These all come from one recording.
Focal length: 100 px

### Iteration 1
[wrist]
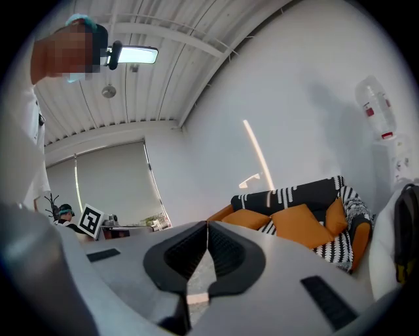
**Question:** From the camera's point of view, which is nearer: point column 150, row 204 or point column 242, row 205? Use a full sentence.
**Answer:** Of point column 150, row 204 and point column 242, row 205, nearest the camera position is point column 242, row 205.

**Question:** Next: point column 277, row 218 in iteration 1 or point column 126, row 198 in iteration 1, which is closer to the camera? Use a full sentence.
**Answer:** Out of point column 277, row 218 in iteration 1 and point column 126, row 198 in iteration 1, closest to the camera is point column 277, row 218 in iteration 1.


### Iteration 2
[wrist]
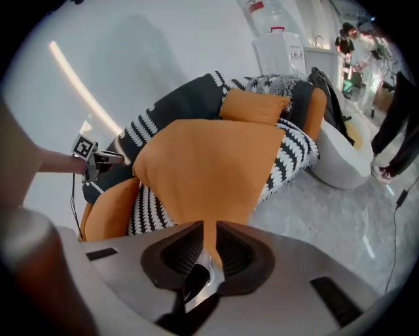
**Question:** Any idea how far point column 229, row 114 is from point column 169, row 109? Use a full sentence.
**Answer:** The segment joining point column 229, row 114 and point column 169, row 109 has a length of 1.2 feet.

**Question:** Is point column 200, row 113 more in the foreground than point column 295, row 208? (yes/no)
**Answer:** no

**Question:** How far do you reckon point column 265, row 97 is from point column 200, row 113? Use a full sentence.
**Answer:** distance from point column 265, row 97 to point column 200, row 113 is roughly 1.3 feet


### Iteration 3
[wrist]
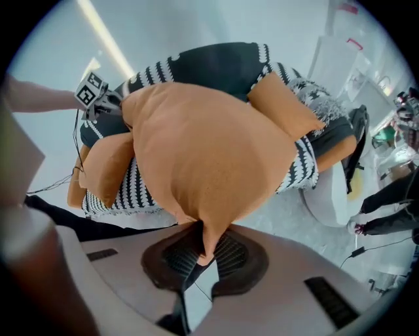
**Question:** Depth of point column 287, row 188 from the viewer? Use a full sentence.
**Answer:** Seen from the camera, point column 287, row 188 lies at a depth of 1.1 feet.

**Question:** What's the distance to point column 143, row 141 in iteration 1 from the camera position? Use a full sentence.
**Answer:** From the lens, point column 143, row 141 in iteration 1 is about 6.3 feet away.

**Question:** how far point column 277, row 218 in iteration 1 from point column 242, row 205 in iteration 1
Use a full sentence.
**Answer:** Taking depth into account, point column 277, row 218 in iteration 1 and point column 242, row 205 in iteration 1 are 2.3 feet apart.

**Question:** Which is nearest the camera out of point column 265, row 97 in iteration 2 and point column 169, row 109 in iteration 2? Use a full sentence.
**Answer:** Comparing point column 265, row 97 in iteration 2 with point column 169, row 109 in iteration 2, the nearer to the camera is point column 265, row 97 in iteration 2.

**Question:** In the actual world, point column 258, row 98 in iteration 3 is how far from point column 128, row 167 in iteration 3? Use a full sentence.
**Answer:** The direct distance between point column 258, row 98 in iteration 3 and point column 128, row 167 in iteration 3 works out to 2.2 feet.

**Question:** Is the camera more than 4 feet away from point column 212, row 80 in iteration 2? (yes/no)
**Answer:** no

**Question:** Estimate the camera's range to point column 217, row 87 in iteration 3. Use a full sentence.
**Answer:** Point column 217, row 87 in iteration 3 appears at a camera distance of 1.4 feet.

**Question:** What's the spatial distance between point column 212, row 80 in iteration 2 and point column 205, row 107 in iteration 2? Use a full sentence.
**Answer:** In the real scene, point column 212, row 80 in iteration 2 and point column 205, row 107 in iteration 2 are separated by 0.6 feet, point to point.

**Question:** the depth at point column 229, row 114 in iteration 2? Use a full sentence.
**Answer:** From where the picture was taken, point column 229, row 114 in iteration 2 is about 1.4 feet away.

